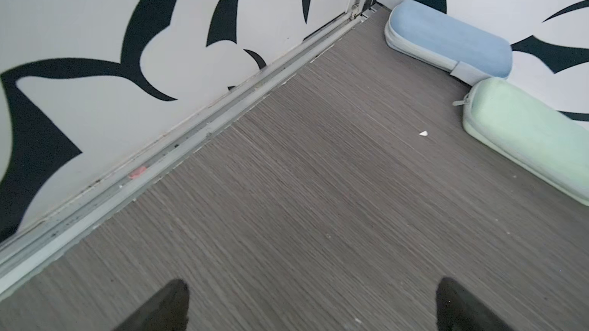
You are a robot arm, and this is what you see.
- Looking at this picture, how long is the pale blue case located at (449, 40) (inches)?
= 6.8
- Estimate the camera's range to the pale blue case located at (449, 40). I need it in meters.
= 0.351
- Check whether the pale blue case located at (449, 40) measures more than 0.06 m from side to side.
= Yes.
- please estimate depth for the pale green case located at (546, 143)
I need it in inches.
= 11.1
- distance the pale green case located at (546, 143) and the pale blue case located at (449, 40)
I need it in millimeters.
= 165
